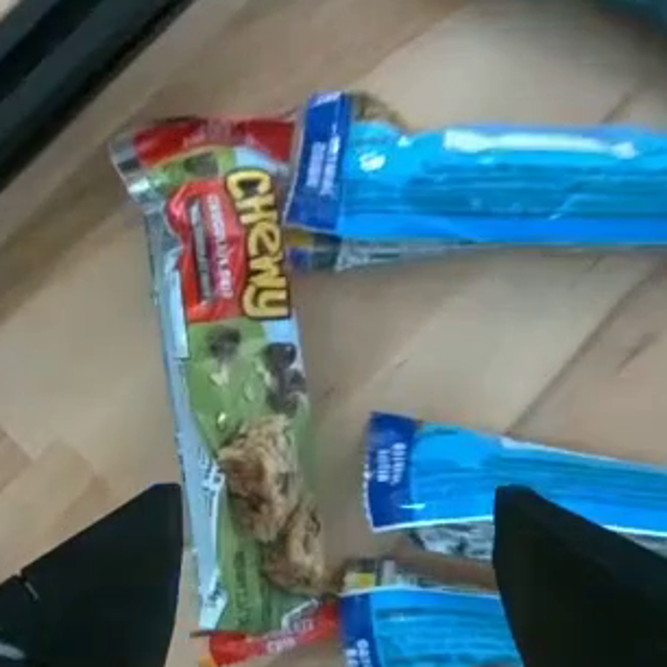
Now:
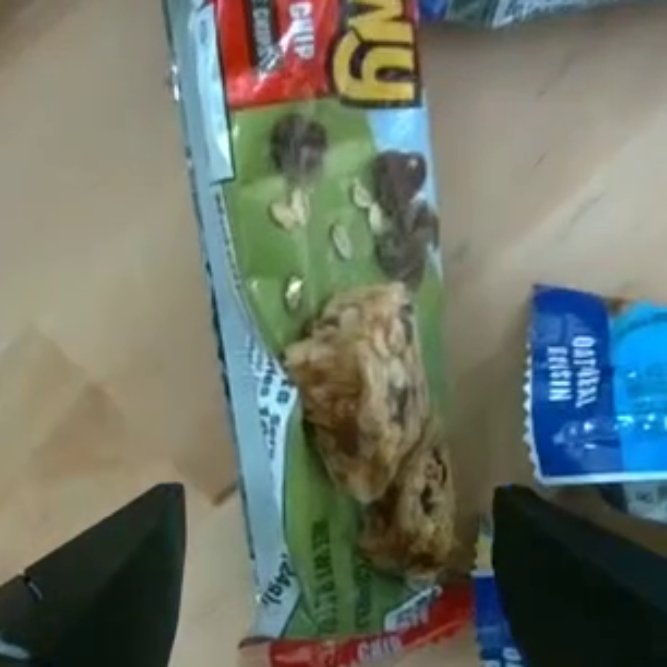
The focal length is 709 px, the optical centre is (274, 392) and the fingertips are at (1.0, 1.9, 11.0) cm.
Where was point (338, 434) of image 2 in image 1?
[249, 500]
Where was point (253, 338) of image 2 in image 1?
[200, 444]
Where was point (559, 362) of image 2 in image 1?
[384, 459]
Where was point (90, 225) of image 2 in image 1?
[99, 375]
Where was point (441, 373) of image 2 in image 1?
[311, 465]
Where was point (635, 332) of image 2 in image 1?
[423, 440]
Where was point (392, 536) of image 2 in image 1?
[284, 564]
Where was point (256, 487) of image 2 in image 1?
[200, 533]
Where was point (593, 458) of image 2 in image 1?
[401, 514]
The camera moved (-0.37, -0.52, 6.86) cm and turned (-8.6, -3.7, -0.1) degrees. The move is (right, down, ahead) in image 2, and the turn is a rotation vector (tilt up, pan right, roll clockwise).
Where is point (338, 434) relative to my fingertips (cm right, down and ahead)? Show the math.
Match in image 1: (249, 500)
Lens distortion: small
With the camera's turn undone = (249, 500) rotated by (8.6, 3.7, 0.1) degrees = (295, 393)
Disparity in x = 295 − 338 = -43 px
Pixels from centre = 295 − 274 = 21 px
Depth = (focal length × move right − pixels from centre × move ahead) / disparity = (709 × (-0.37) − 21 × 6.86) / (-43) = (-262.33 − 144.06) / (-43) = -406.39 / (-43) = 9.5 cm
Right of the camera = (x − centre x) × depth / focal length = (338 − 274) × 9.5 / 709 = 0.9 cm
Down from the camera = (y − centre y) × depth / focal length = (434 − 392) × 9.5 / 709 = 0.6 cm
From the fingertips = (right, down, depth) − fingertips = (0.9, 0.6, 9.5) − (1.0, 1.9, 11.0) = (-0.1, -1.3, -1.5) cm
Is that point where the fingertips would close? maybe
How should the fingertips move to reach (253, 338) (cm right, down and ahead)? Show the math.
Match in image 1: (200, 444)
Lens distortion: small
With the camera's turn undone = (200, 444) rotated by (8.6, 3.7, 0.1) degrees = (246, 337)
Disparity in x = 246 − 253 = -7 px, too small to triangulate
Estimated depth ≈ 9.0 cm
Right of the camera = (x − centre x) × depth / focal length = (253 − 274) × 9.0 / 709 = -0.3 cm
Down from the camera = (y − centre y) × depth / focal length = (338 − 392) × 9.0 / 709 = -0.7 cm
From the fingertips = (right, down, depth) − fingertips = (-0.3, -0.7, 9.0) − (1.0, 1.9, 11.0) = (-1.3, -2.6, -2.0) cm
Is that point where the fingertips would close? no
